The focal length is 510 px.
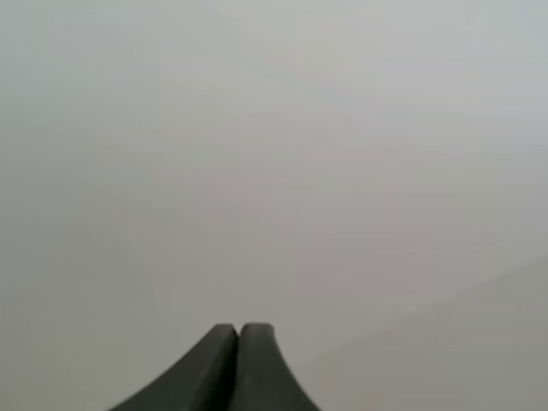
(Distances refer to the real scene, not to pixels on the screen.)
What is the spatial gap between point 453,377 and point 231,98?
0.314 m

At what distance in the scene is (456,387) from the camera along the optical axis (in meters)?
0.456

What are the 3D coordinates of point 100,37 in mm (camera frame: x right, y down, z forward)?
(-133, -129, 400)

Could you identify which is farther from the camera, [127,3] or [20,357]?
[20,357]

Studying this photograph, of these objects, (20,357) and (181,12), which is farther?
(20,357)

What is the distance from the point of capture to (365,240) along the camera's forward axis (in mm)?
430

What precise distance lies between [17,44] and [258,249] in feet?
0.809

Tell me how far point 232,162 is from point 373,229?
0.130 metres

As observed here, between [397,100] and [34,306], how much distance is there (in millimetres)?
349

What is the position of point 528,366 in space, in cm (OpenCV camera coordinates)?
(23.2, 14.7, 45.1)

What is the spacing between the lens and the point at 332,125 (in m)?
0.411

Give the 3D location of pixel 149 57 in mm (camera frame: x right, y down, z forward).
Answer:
(-96, -115, 402)

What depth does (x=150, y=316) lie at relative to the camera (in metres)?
0.446

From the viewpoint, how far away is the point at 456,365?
0.452m

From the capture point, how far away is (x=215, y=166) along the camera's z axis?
16.48 inches

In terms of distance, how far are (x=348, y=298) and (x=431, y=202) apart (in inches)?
4.26

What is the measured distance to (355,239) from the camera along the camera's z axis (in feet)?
1.409

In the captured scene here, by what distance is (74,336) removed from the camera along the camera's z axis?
1.480 feet

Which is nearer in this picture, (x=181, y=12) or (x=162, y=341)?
(x=181, y=12)

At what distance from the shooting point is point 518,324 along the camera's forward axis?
1.457ft

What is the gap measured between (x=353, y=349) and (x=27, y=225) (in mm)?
296
